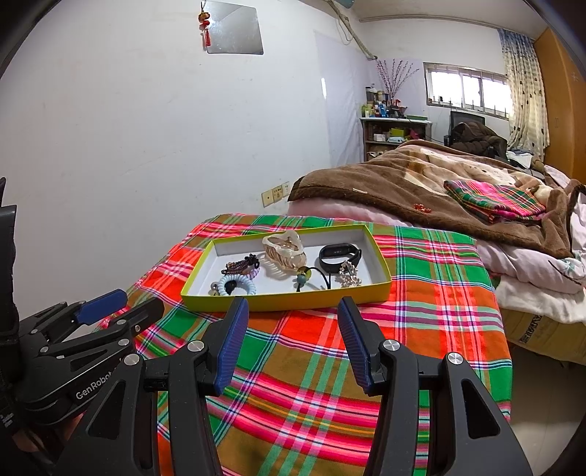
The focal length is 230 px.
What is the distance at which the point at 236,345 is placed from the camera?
0.09m

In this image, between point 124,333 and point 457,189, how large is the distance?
33.98 inches

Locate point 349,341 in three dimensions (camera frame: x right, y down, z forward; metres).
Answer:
(0.027, 0.044, 0.095)

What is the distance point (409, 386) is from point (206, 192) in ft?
3.70

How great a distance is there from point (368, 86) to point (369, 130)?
0.59m

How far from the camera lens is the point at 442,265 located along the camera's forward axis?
0.30 meters

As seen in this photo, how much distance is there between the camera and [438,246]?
0.34m

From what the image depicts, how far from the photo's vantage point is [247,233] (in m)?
0.46

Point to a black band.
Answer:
[339, 253]

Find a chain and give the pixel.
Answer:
(350, 275)

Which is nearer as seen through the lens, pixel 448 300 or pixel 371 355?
pixel 371 355

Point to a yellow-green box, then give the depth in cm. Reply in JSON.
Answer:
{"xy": [289, 302], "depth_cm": 26.7}

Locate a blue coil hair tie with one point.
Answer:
(237, 284)

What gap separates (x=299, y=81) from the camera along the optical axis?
127.2 centimetres

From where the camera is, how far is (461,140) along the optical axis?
1.53 m

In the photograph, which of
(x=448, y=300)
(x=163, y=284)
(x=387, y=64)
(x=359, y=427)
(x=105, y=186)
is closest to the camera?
(x=359, y=427)

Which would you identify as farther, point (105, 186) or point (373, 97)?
point (373, 97)

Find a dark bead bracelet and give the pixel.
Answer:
[240, 266]

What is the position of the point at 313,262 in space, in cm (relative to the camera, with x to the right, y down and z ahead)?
(3.6, 2.6, 35.5)

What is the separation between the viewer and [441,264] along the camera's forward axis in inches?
11.97

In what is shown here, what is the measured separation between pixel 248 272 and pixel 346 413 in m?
0.24

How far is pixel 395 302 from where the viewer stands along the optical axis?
0.858 feet
